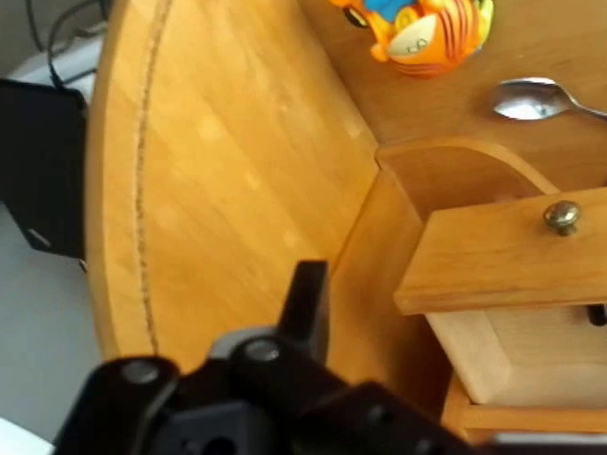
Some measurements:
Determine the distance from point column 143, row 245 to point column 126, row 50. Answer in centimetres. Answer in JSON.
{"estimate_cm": 11.2}
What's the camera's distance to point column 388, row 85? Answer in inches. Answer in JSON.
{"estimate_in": 22.9}
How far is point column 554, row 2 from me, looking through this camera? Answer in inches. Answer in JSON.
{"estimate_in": 18.6}
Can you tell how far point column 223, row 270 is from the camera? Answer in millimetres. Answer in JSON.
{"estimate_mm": 455}
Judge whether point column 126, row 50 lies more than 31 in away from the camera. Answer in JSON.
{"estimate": false}
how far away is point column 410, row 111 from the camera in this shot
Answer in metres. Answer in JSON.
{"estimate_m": 0.593}
